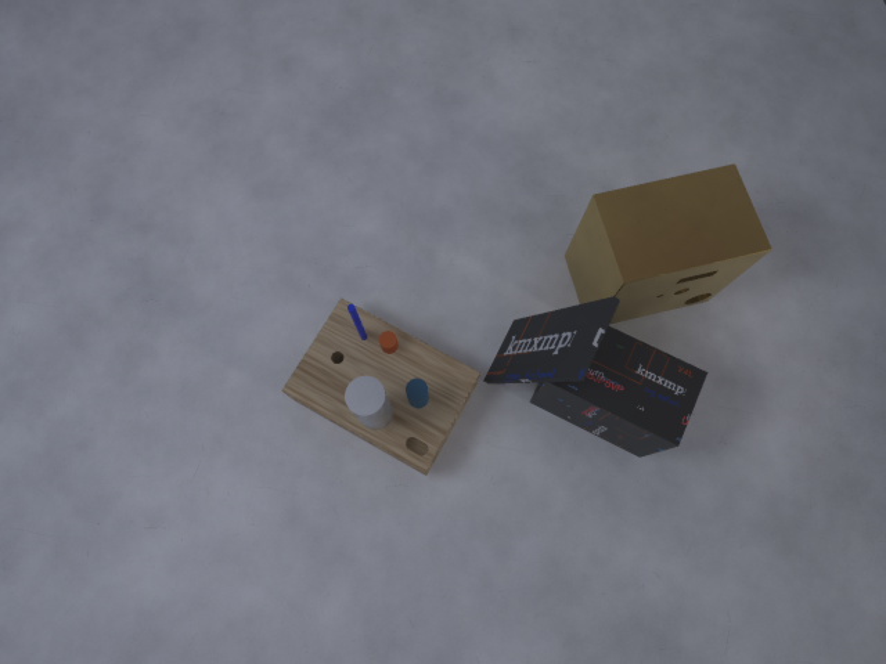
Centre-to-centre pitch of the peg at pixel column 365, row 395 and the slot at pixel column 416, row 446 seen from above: 34 millimeters
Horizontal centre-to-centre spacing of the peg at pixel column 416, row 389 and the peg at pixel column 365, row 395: 29 millimeters
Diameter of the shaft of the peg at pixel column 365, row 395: 23 millimeters
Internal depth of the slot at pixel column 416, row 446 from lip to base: 8 millimeters
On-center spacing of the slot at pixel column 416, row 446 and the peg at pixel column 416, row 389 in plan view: 31 millimeters
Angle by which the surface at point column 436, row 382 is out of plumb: 90°
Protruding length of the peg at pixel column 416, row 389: 31 millimeters
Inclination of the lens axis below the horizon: 73°
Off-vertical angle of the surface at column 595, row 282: 0°
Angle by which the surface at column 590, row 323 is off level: 66°
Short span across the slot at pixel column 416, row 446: 8 millimeters
